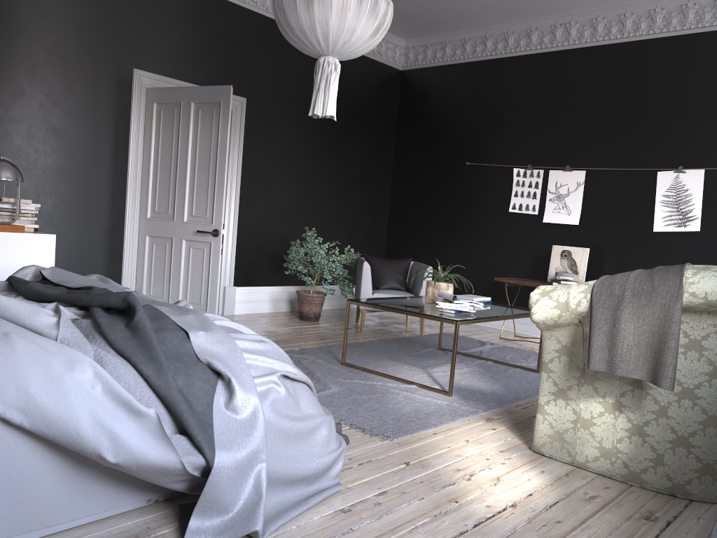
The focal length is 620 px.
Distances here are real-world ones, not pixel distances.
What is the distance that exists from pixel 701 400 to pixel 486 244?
214 inches

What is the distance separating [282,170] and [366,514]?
19.0ft

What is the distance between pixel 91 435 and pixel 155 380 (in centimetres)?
29

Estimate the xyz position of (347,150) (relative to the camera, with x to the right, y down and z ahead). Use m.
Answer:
(-0.15, -1.80, 8.56)

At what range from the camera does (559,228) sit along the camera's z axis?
7602mm

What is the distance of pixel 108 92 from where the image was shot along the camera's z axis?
236 inches

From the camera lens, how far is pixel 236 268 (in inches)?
291

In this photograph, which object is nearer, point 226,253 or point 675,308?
point 675,308

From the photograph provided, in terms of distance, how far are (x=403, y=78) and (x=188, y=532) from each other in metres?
8.09

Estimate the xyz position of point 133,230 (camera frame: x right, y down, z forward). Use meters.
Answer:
(-2.31, -0.52, 6.36)

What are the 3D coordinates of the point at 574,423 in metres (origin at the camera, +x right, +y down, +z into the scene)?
(1.15, 0.75, 3.29)

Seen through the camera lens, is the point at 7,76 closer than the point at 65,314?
No

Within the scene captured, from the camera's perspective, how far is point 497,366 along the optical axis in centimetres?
572

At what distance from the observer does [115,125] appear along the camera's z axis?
240 inches

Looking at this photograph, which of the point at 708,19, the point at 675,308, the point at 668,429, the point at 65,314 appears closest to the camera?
the point at 65,314

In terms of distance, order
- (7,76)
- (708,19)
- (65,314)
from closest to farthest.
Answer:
(65,314) < (7,76) < (708,19)

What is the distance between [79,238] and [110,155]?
2.84 feet

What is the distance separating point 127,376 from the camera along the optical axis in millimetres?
2259

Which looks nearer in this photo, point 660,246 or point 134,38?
point 134,38

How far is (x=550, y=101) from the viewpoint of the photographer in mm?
7661

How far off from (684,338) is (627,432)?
0.56 m

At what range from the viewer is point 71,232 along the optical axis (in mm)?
5904

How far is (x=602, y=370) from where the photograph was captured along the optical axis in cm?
295
